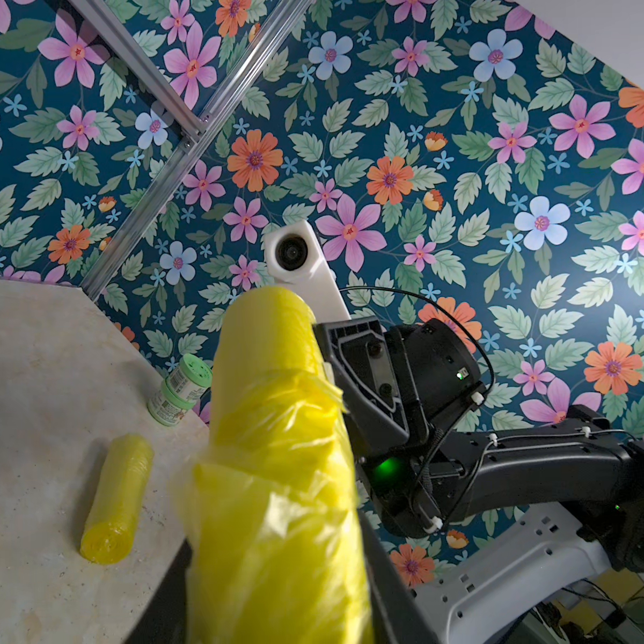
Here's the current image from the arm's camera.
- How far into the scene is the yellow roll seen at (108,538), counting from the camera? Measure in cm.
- About 35.4 centimetres.
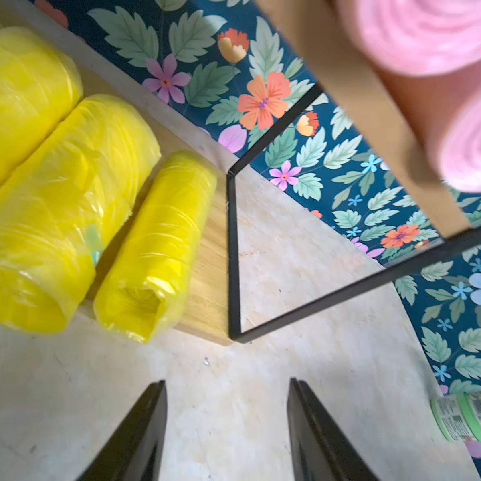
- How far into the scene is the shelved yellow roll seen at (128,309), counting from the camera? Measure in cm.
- About 15.5 centimetres.
